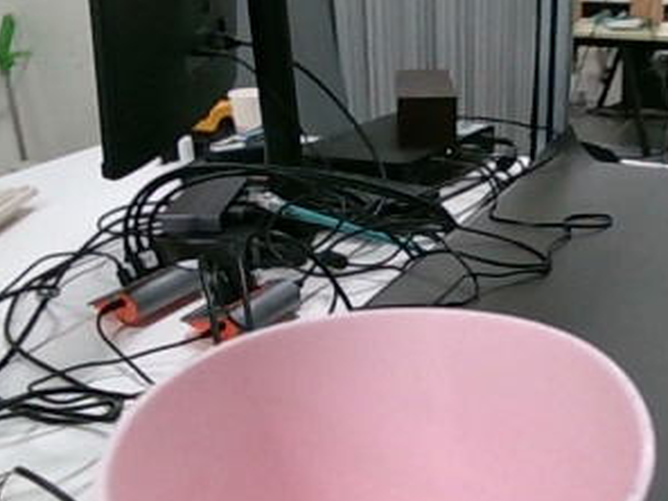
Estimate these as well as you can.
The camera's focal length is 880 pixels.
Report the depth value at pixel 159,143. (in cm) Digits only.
84.4

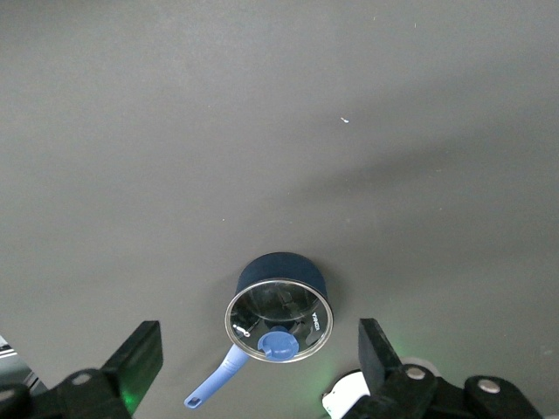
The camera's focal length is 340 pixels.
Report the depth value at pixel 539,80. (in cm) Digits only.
45.3

